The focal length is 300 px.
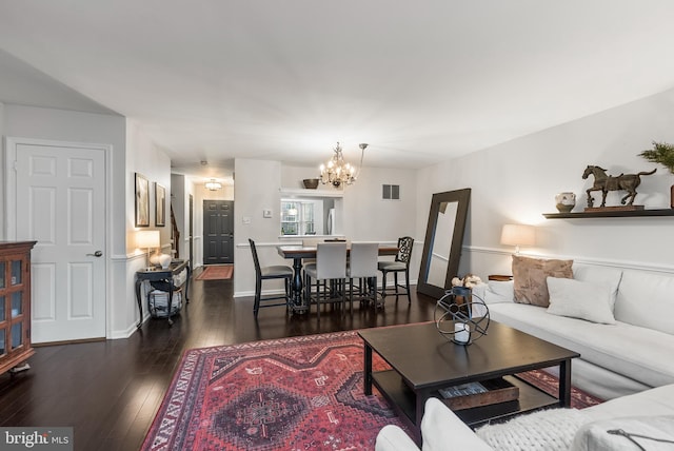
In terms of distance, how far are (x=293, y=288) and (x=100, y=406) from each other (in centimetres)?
260

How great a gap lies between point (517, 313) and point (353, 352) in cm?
153

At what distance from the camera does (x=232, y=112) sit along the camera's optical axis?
3.05 m

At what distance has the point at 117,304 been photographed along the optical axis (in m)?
3.24

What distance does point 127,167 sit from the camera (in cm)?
327

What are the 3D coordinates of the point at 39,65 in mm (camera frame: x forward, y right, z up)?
(2195, -2144, 1150)

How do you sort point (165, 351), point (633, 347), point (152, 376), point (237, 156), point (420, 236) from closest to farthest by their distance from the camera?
point (633, 347) → point (152, 376) → point (165, 351) → point (237, 156) → point (420, 236)

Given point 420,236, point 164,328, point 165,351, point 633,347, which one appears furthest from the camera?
point 420,236

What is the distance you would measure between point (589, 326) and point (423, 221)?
3.77m

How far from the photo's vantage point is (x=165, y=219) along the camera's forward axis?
4.98 metres

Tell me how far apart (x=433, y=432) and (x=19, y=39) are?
117 inches

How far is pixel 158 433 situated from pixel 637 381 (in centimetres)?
289

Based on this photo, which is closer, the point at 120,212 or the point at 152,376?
the point at 152,376

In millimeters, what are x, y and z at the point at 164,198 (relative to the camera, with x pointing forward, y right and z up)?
(4910, -2776, 433)

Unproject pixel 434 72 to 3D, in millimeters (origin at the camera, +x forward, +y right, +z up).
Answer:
(2293, 733, 1154)

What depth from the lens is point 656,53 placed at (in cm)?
204

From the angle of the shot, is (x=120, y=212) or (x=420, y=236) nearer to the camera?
(x=120, y=212)

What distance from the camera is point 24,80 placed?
2.41m

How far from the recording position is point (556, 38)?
73.3 inches

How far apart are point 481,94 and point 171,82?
260 centimetres

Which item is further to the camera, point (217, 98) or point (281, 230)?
point (281, 230)

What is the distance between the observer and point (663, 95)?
2.61 m

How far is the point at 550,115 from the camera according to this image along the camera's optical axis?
10.4 ft
